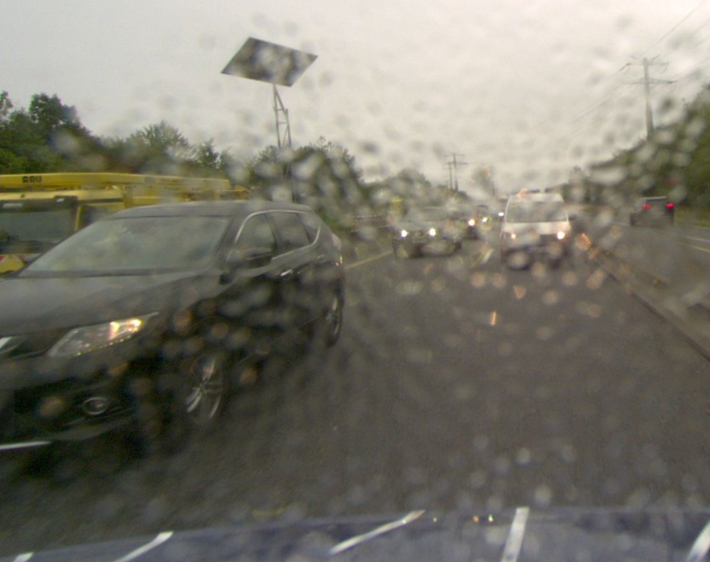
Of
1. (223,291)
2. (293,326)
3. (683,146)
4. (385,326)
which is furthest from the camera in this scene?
(683,146)

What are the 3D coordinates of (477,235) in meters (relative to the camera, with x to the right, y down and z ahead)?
(5.64, -2.04, 26.58)

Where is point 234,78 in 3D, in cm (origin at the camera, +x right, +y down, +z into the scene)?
(-332, -605, 1882)

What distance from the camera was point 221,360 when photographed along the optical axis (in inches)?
191

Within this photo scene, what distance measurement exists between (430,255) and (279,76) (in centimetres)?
731

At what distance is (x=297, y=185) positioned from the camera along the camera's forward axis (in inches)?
782

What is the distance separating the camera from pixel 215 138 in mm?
70807

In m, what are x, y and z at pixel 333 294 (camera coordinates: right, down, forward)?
(-0.15, 0.14, 7.46)

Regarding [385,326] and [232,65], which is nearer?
[385,326]

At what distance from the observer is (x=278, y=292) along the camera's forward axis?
224 inches

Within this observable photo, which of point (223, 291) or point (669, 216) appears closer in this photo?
point (223, 291)

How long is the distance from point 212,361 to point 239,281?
0.61 m

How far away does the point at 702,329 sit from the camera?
5058 millimetres

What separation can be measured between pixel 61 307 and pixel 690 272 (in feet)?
37.0

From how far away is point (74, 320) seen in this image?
4.37 meters

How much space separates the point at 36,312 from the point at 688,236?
22606mm

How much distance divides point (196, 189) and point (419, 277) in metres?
7.74

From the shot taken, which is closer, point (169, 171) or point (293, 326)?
point (293, 326)

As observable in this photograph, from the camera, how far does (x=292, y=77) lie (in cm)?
1995

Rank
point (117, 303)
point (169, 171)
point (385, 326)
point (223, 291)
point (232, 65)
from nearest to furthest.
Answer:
point (117, 303) → point (223, 291) → point (385, 326) → point (232, 65) → point (169, 171)

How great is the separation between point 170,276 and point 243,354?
5.24ft

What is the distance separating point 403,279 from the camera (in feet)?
46.4

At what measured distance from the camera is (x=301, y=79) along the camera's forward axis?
800 inches
